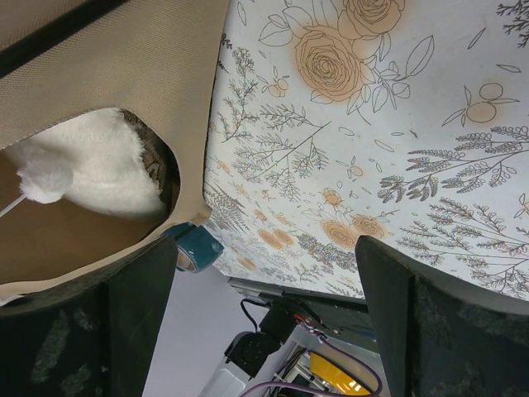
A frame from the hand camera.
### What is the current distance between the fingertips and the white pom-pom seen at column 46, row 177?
About 0.210 metres.

